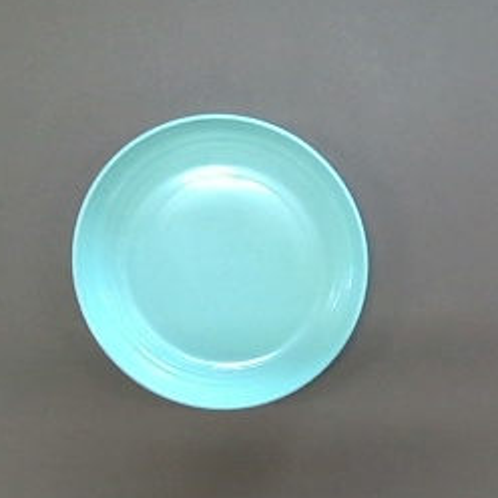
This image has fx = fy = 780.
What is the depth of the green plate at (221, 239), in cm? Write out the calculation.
Actual size ≈ 19.8 cm
Edges: (219, 115), (219, 408)
Size in pixels = 408 − 115 = 293 px
Distance from the camera = focal length × actual size / size in pixels = 780 × 19.8 / 293 = 52.7 cm
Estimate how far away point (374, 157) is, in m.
0.534
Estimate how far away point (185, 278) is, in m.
0.542
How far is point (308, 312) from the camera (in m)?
0.542
